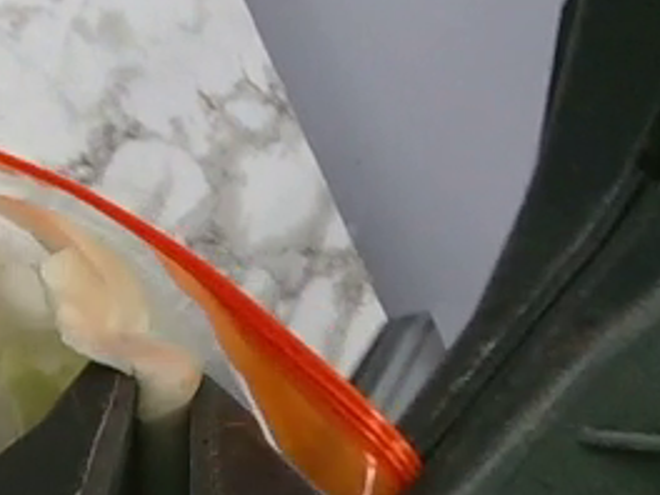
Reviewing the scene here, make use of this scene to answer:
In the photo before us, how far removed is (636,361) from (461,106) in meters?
0.521

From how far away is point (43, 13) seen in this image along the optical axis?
0.449 meters

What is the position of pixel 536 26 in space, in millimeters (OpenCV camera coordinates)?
(120, -131, 603)

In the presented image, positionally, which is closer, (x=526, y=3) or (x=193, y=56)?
(x=193, y=56)

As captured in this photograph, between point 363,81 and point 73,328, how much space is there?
52.7cm

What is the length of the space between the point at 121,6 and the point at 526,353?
16.74 inches

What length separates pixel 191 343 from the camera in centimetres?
14.4

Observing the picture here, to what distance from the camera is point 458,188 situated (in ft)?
2.187

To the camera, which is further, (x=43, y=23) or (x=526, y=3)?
(x=526, y=3)

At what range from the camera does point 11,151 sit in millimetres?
413

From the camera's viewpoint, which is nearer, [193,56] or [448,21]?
[193,56]

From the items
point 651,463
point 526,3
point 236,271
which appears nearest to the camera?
point 651,463

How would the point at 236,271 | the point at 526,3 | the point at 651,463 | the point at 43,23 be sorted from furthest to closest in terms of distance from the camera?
the point at 526,3, the point at 236,271, the point at 43,23, the point at 651,463

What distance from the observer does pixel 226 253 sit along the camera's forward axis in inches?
21.08

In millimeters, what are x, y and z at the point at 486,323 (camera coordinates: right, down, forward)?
(20, 10, 130)

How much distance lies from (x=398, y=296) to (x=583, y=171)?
1.858 ft

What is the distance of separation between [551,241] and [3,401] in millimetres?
82

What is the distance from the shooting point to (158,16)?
1.738 ft

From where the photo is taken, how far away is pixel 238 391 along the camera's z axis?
124mm

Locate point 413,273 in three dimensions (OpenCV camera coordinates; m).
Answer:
(0.057, 0.019, 0.705)

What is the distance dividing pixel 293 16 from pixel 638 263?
530 millimetres

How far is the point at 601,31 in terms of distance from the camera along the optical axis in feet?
0.552

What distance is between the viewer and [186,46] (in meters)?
0.546
